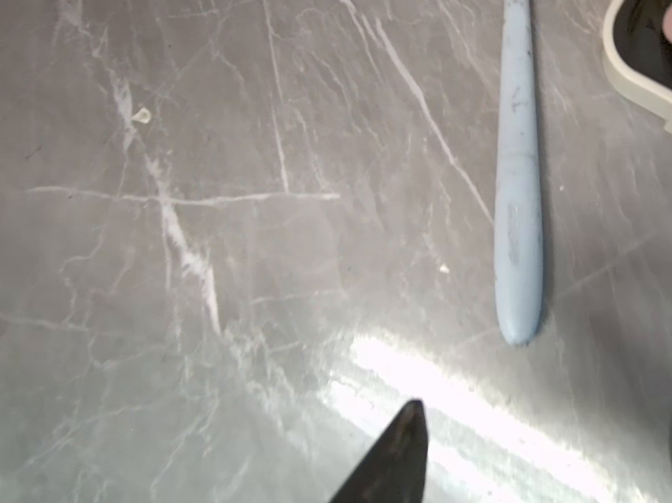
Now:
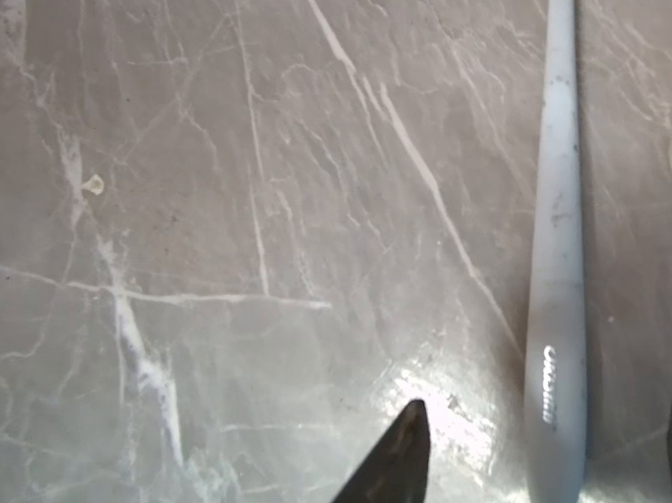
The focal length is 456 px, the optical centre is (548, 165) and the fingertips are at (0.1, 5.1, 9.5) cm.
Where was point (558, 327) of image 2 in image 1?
[517, 188]
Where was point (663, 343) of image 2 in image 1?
[602, 203]
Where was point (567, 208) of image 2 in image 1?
[523, 98]
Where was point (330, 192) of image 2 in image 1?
[337, 106]
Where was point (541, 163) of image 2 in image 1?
[503, 66]
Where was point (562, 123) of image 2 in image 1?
[518, 34]
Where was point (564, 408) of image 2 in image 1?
[523, 248]
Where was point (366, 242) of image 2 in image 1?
[367, 144]
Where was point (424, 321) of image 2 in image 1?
[414, 201]
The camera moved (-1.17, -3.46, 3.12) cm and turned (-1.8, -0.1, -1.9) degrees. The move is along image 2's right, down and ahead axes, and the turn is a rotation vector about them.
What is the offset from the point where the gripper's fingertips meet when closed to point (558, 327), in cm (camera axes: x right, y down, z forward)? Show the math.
Same point in image 1: (517, 188)
Lens distortion: small
With the camera's turn undone = (517, 188) rotated by (1.8, 0.1, 1.9) degrees = (517, 173)
Disparity in y = 173 - 327 = -154 px
Pixels from centre = 173 - 165 = 8 px
Depth = (focal length * move down - pixels from centre * move ahead) / disparity = (456 * (-3.46) - 8 * 3.12) / (-154) = (-1577.76 - 24.96) / (-154) = -1602.72 / (-154) = 10.4 cm
Right of the camera ~ 0.2 cm
Down from the camera ~ 3.5 cm
Offset = (right, down, depth) - fingertips = (0.2, 3.5, 10.4) - (0.1, 5.1, 9.5) = (0.1, -1.6, 0.9) cm
Would closing now pinch that exact spot? no
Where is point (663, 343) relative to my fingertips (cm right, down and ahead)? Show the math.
Same point in image 1: (602, 203)
Lens distortion: small
With the camera's turn undone = (602, 203) rotated by (1.8, 0.1, 1.9) degrees = (602, 190)
Disparity in y = 190 - 343 = -153 px
Pixels from centre = 190 - 165 = 25 px
Depth = (focal length * move down - pixels from centre * move ahead) / disparity = (456 * (-3.46) - 25 * 3.12) / (-153) = (-1577.76 - 78) / (-153) = -1655.76 / (-153) = 10.8 cm
Right of the camera ~ 2.7 cm
Down from the camera ~ 4.0 cm
Offset = (right, down, depth) - fingertips = (2.7, 4.0, 10.8) - (0.1, 5.1, 9.5) = (2.6, -1.1, 1.3) cm
Would closing now pinch that exact spot? no
